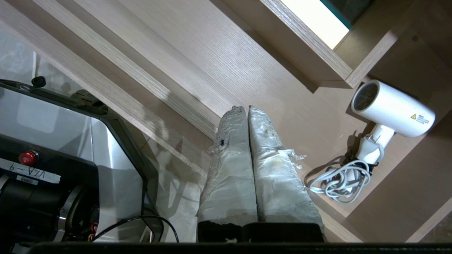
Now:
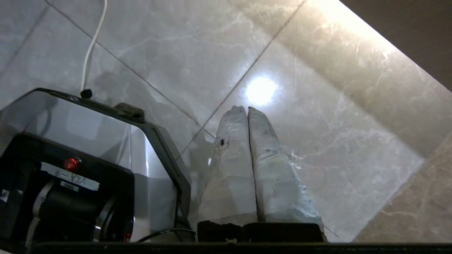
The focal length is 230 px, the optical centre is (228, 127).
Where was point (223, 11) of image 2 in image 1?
out of view
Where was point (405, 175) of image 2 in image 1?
hidden
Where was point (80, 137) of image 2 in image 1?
[35, 130]
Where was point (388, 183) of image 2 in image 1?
hidden
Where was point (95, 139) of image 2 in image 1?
[52, 132]
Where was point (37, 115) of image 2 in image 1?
out of view
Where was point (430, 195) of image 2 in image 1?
hidden
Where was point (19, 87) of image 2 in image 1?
out of view
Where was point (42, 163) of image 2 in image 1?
out of view
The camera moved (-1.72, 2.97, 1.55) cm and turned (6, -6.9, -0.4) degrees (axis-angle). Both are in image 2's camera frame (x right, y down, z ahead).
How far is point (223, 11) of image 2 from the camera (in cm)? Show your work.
Match in image 1: out of view, so can't triangulate
Depth by eye ≈ 63.8 cm
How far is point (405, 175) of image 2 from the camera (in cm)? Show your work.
Match in image 1: hidden, so can't triangulate
Depth by eye ≈ 64.7 cm
